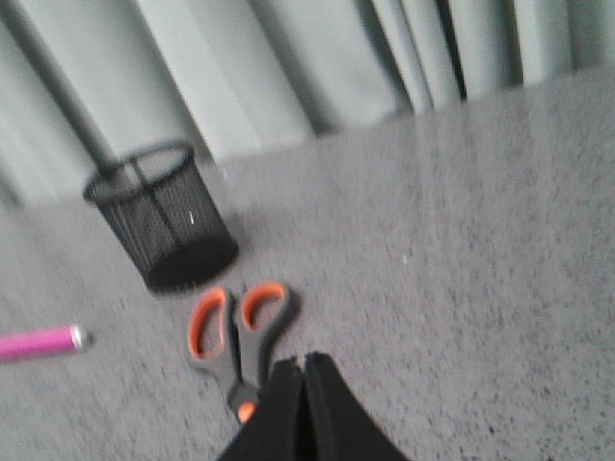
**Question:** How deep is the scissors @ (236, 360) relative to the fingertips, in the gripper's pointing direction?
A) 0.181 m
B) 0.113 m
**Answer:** A

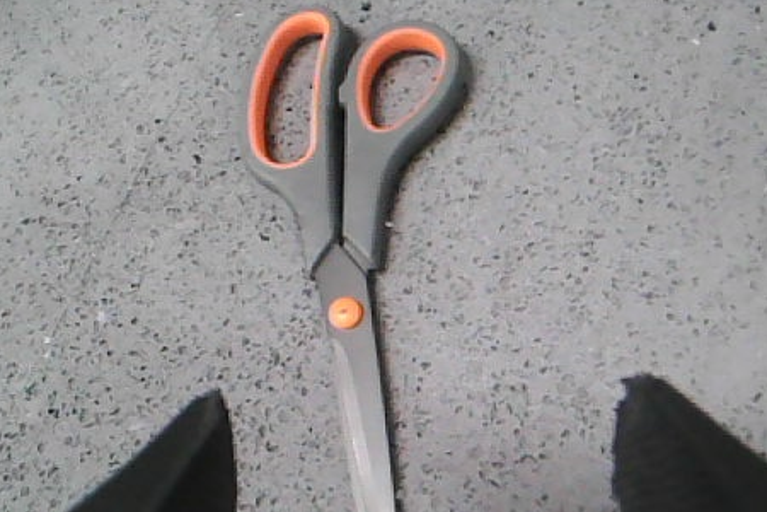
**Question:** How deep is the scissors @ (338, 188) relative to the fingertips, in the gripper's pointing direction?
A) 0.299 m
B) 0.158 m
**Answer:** B

